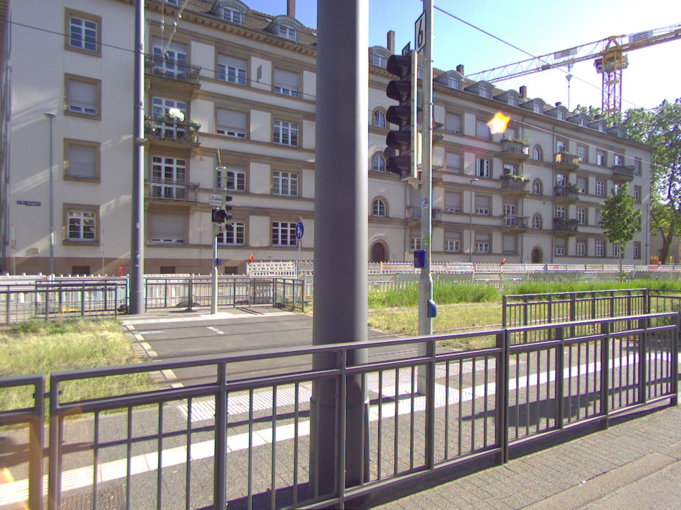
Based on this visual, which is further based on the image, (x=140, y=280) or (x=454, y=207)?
(x=454, y=207)

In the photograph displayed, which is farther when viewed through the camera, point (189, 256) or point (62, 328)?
point (189, 256)

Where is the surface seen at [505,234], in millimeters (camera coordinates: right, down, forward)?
(15084, -1771, 39046)

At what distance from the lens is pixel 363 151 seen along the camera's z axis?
8.66 feet

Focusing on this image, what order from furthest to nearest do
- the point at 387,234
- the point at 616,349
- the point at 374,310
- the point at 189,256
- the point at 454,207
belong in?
the point at 454,207 → the point at 387,234 → the point at 189,256 → the point at 374,310 → the point at 616,349

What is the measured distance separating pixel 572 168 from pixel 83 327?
46102 mm

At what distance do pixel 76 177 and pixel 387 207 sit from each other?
2006cm

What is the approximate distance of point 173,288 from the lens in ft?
47.8

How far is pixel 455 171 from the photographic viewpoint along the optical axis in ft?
116

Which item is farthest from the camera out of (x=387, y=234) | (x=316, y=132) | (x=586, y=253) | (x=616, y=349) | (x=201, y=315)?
(x=586, y=253)

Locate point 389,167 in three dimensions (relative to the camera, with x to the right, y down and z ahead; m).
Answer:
(0.55, -0.95, 4.79)

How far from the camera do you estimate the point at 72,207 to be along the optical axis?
2079cm

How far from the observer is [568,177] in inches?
1735

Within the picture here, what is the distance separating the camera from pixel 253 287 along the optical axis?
14.1 metres

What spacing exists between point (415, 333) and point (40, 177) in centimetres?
2036

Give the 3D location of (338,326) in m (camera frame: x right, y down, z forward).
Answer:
(-0.05, 1.57, 9.57)

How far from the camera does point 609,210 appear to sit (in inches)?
1013

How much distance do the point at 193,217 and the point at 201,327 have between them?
53.7ft

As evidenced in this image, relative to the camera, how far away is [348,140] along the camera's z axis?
2508mm

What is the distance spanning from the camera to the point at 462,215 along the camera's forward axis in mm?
35752

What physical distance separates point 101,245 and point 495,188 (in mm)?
31496

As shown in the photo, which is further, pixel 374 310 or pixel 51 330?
pixel 374 310

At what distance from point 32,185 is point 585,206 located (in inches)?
1905
